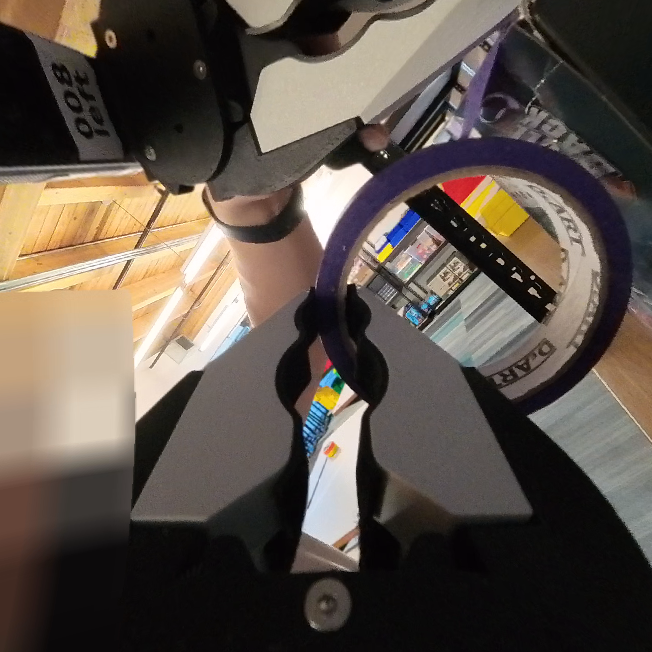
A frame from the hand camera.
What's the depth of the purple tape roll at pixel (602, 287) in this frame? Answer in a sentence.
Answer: From the lens, the purple tape roll at pixel (602, 287) is about 12.2 centimeters away.
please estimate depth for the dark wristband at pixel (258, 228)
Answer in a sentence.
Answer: By my estimate, the dark wristband at pixel (258, 228) is 26.9 centimeters from the camera.
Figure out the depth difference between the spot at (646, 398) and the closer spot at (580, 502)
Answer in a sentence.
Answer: The spot at (646, 398) is more remote from the camera than the spot at (580, 502) by 25.7 centimeters.
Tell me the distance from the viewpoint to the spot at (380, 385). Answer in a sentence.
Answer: By my estimate, the spot at (380, 385) is 9.3 centimeters from the camera.
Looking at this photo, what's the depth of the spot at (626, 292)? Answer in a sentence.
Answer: The camera is separated from the spot at (626, 292) by 12.2 centimeters.
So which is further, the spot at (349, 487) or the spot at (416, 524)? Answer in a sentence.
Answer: For the spot at (349, 487) versus the spot at (416, 524), the deeper object is the spot at (349, 487).
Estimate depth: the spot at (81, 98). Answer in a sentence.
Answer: The camera is separated from the spot at (81, 98) by 14.7 centimeters.
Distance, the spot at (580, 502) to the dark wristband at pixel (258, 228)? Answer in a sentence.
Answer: Measured point to point, the spot at (580, 502) and the dark wristband at pixel (258, 228) are 24.1 centimeters apart.
